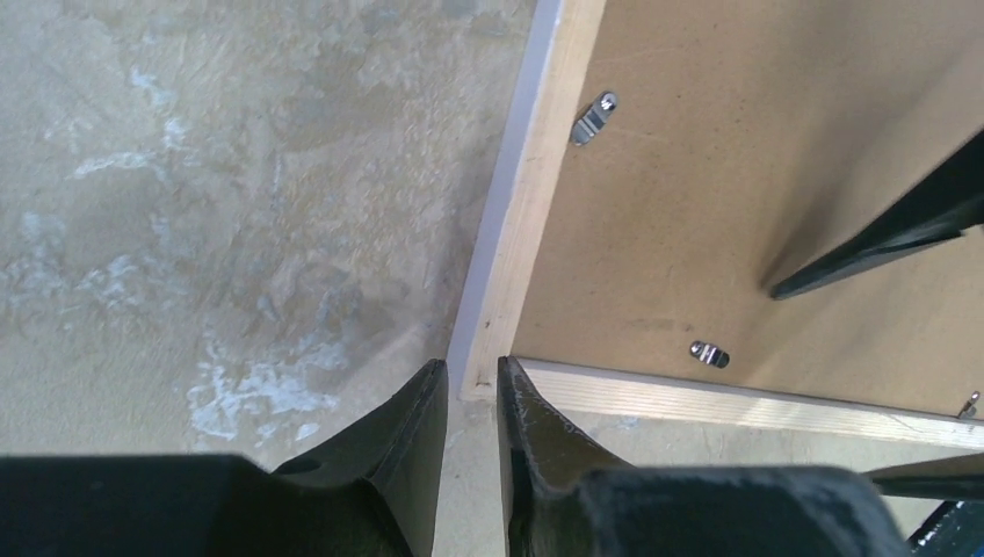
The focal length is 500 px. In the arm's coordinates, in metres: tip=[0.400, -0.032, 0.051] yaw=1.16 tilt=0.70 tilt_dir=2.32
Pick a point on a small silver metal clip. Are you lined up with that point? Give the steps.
Small silver metal clip: at (592, 121)
Where the gripper would land if lowered straight down: (450, 339)
Gap right in the picture ~ 0.049 m
Gap up in the picture ~ 0.075 m
Picture right, in the arm's axes = (cos(yaw), sin(yaw)) = (cos(1.16), sin(1.16)) = (0.399, 0.917)
Picture up, in the arm's axes = (-sin(yaw), cos(yaw)) = (-0.917, 0.399)
Move = gap right * picture right + gap up * picture up = 0.049 * (0.399, 0.917) + 0.075 * (-0.917, 0.399) = (-0.049, 0.075) m
New position = tip + move = (0.400, -0.032) + (-0.049, 0.075) = (0.351, 0.043) m
Distance to move = sqrt((-0.049)**2 + 0.075**2) = 0.090 m
Lined up (within 0.02 m)? 0.090 >= 0.02, so no
